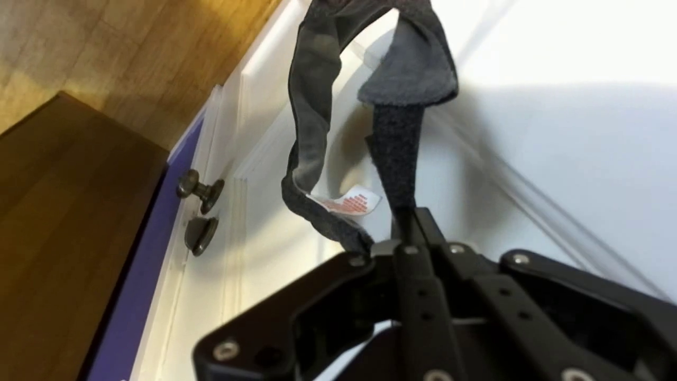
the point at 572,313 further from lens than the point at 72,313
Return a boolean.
False
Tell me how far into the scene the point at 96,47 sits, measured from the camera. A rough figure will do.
1352 mm.
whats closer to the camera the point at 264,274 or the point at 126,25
The point at 264,274.
